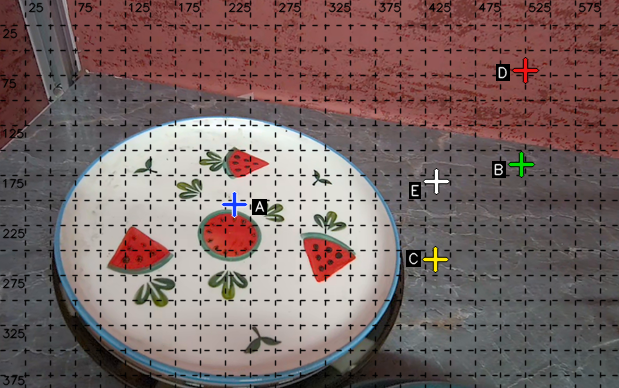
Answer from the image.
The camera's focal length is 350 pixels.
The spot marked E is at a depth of 36.7 centimeters.
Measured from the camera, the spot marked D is 43.9 centimeters away.
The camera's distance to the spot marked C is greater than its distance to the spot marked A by 4.9 centimeters.
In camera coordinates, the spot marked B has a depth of 42.3 centimeters.
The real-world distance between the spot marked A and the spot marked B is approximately 33.7 centimeters.
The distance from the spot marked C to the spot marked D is 27.1 centimeters.
